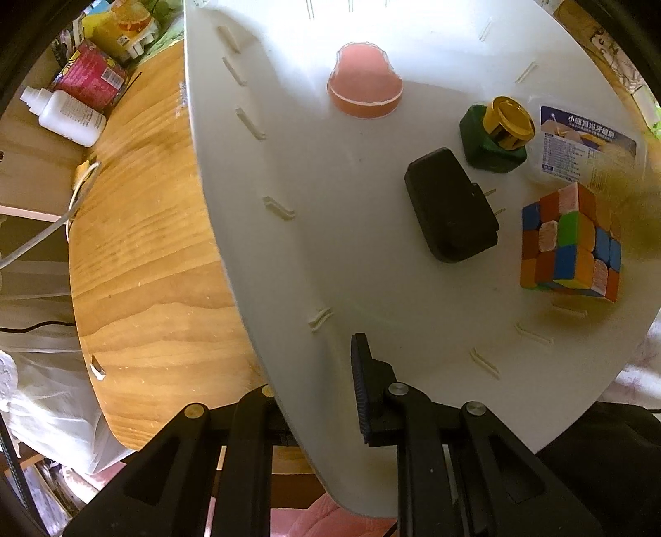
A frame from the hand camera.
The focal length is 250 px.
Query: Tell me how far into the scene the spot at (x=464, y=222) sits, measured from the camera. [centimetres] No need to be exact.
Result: 11 centimetres
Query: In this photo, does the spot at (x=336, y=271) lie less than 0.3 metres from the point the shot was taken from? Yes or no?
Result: Yes
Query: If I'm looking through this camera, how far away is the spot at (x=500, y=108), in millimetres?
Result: 93 millimetres
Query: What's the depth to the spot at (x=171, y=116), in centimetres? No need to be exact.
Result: 16 centimetres
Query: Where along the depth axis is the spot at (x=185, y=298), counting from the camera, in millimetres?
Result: 155 millimetres
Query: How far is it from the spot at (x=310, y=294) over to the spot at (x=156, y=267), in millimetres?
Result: 122 millimetres
